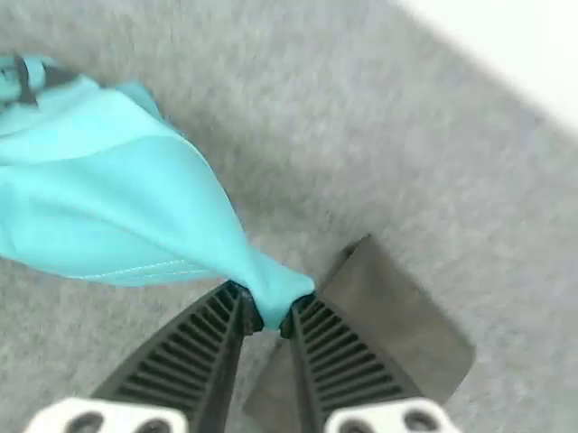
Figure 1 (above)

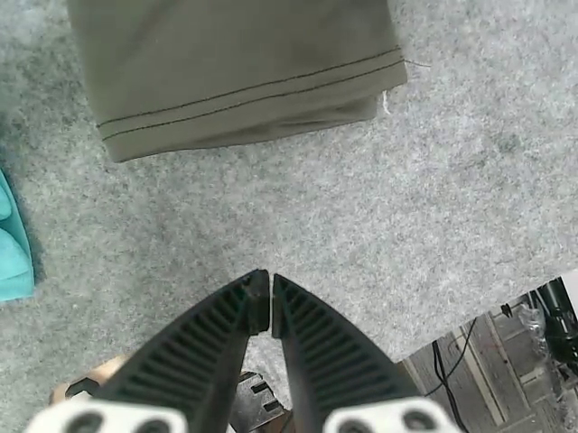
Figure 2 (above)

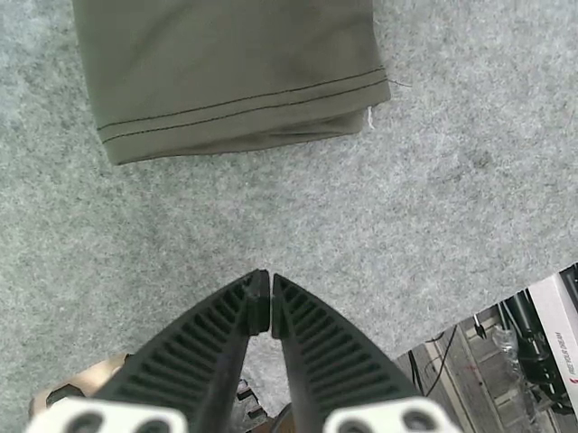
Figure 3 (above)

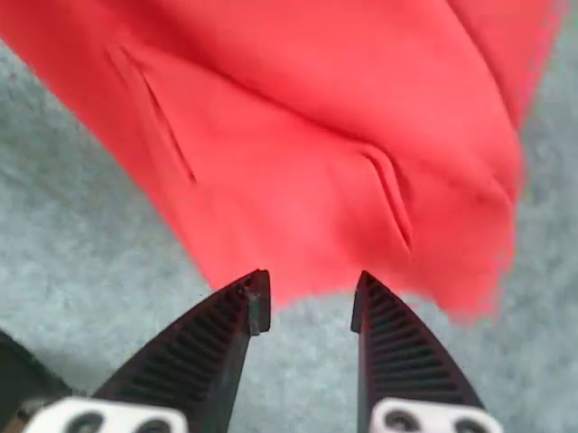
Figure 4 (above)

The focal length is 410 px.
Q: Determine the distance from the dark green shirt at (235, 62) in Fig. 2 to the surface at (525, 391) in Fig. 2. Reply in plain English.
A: Looks like 1355mm.
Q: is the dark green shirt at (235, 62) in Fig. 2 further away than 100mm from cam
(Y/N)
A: Y.
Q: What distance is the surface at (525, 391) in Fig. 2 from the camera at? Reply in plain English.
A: Roughly 1201mm from the viewpoint.
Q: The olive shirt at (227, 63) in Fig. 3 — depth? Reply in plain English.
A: It's about 215mm away.
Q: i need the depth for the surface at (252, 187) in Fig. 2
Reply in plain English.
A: The surface at (252, 187) in Fig. 2 sits about 243mm away.
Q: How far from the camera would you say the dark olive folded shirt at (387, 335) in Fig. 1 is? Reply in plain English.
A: 354mm or so.
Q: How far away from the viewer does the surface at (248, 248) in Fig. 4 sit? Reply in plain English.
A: Around 196mm.
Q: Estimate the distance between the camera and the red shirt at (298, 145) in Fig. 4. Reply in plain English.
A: 167mm, roughly.
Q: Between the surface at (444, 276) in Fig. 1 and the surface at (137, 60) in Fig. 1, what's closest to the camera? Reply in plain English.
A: Should be the surface at (137, 60) in Fig. 1.
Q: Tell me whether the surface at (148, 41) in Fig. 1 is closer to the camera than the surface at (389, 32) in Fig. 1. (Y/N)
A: Y.
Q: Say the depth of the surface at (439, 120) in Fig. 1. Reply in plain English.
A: Maybe 421mm.
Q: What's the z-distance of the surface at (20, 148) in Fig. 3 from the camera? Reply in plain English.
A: The depth is 230mm.
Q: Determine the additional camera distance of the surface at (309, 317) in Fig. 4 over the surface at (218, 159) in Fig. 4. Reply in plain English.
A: About 42mm further away.
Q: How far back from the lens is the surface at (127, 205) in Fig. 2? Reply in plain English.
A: The camera is 239mm from the surface at (127, 205) in Fig. 2.
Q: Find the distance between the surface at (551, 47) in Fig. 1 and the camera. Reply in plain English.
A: It's roughly 404mm from the lens.
